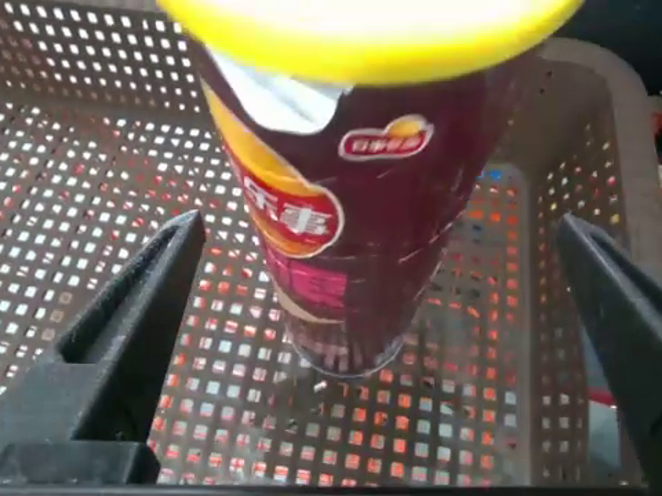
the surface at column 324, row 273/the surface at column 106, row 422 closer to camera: surface at column 106, row 422
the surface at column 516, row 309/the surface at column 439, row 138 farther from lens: surface at column 516, row 309
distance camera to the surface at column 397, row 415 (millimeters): 226
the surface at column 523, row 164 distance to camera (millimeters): 285
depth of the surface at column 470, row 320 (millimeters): 248
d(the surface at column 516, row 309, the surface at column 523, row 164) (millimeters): 96
